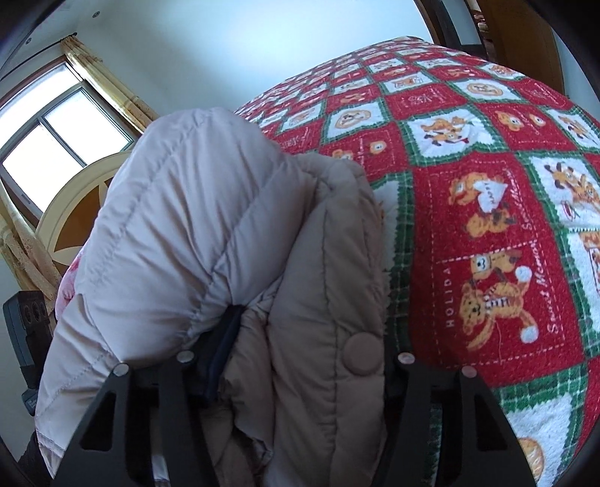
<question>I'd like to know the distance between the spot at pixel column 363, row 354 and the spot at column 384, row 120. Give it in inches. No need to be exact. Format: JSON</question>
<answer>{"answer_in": 10}</answer>
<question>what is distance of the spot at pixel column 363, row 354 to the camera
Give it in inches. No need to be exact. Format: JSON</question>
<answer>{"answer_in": 3}</answer>
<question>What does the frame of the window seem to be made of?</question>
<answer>Dark metal, perhaps aluminum</answer>
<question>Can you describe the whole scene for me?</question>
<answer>A gripper's black jaws are at the bottom of the view, close to a pale, quilted, puffy garment. Beside it is a red, green and white patchwork-style cover printed with teddy bears and other festive designs. Behind them are pale walls and a bright window with light-colored curtains.</answer>
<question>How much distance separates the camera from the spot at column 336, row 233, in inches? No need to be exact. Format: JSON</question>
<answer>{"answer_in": 4}</answer>
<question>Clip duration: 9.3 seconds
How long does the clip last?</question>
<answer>9.3 seconds</answer>
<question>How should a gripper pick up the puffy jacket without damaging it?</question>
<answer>Pinch a thick fold of the fabric gently and lift slowly so it doesn't snag or tear.</answer>
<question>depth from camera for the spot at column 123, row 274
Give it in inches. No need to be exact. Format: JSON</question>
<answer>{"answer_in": 3}</answer>
